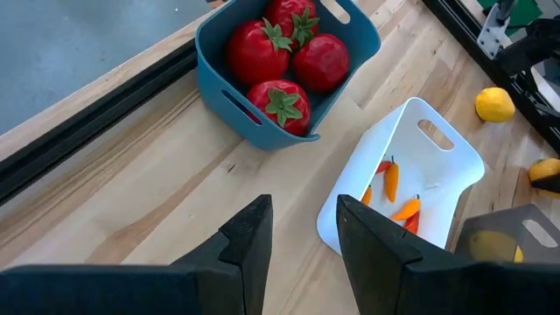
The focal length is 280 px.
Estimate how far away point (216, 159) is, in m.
0.30
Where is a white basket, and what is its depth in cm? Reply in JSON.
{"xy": [440, 171], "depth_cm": 38.4}
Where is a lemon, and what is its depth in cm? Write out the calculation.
Location: (494, 103)
Edge pixels: (495, 87), (495, 122)
Span in pixels = 122 − 87 = 35 px
Real span ≈ 6.0 cm
Distance from the camera = focal length × real span ÷ span in pixels = 280 × 6.0 ÷ 35 = 48.0 cm
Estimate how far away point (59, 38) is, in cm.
112.2
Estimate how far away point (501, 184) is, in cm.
49.4
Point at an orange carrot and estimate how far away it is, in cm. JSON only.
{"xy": [411, 208], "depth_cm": 37.1}
